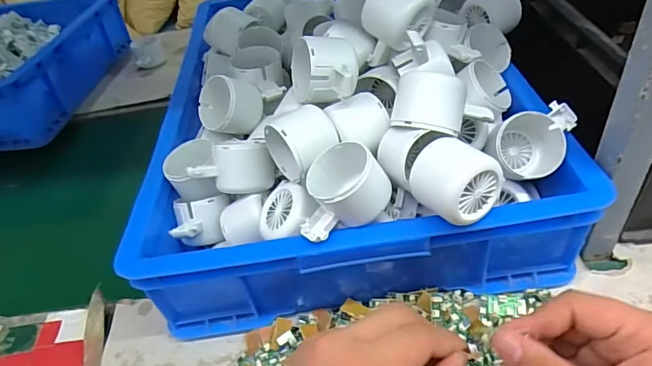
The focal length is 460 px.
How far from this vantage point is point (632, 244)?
464 millimetres

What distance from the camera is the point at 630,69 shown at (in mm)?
340

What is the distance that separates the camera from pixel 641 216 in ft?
1.540

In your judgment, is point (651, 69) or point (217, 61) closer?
point (651, 69)

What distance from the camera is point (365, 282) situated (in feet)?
1.499

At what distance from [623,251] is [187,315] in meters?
0.437

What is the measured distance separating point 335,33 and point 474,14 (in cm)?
19.8

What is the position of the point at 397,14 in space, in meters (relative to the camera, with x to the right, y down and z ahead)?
(0.064, -0.152, 0.415)

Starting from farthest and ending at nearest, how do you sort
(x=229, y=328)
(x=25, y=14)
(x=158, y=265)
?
(x=25, y=14) > (x=229, y=328) > (x=158, y=265)

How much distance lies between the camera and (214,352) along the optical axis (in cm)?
44.1

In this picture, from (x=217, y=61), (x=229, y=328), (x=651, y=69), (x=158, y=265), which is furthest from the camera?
(x=217, y=61)

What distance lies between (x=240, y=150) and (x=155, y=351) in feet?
0.707

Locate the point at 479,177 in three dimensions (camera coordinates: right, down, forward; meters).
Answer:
(0.113, -0.004, 0.337)

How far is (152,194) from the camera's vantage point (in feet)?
1.439

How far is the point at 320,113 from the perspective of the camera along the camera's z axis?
399 millimetres

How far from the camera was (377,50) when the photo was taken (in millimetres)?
453

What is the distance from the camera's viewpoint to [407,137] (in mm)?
372

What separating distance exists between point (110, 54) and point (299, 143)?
2.344ft

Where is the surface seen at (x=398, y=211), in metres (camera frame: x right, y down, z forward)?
(0.063, 0.024, 0.398)

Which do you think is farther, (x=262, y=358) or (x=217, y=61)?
(x=217, y=61)

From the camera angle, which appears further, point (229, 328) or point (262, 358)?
point (229, 328)

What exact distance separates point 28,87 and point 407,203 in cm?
62.3

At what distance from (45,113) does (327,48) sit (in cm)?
56.2
